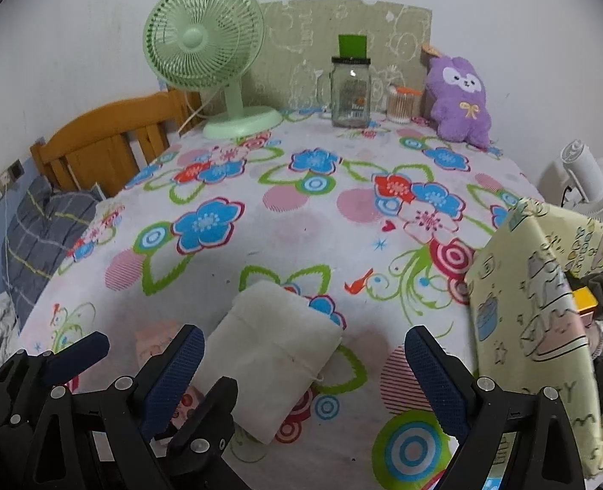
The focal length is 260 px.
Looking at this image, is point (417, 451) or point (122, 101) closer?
point (417, 451)

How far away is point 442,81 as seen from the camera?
0.392 m

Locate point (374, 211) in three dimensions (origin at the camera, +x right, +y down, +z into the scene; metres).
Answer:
(0.077, -0.036, 0.269)

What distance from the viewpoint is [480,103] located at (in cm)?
37.4

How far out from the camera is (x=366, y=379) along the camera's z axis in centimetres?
14.9

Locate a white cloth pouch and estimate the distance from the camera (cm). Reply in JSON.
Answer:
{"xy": [278, 357], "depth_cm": 14.5}

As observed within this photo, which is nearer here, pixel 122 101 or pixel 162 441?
pixel 162 441

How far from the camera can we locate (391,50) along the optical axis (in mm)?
438

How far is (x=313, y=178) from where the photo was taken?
0.326m

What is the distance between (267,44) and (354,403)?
0.656 m

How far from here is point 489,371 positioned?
119 millimetres

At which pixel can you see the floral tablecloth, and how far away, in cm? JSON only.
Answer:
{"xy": [298, 223], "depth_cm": 26.2}

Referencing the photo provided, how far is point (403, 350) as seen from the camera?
161mm

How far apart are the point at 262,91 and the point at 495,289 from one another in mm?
619

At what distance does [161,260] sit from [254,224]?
10.4 centimetres

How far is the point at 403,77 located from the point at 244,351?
0.614 m

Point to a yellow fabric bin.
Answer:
[537, 312]

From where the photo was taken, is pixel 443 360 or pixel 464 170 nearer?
pixel 443 360

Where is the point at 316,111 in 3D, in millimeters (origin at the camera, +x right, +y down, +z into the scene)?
(35, -310, 553)

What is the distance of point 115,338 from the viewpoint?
6.91 inches
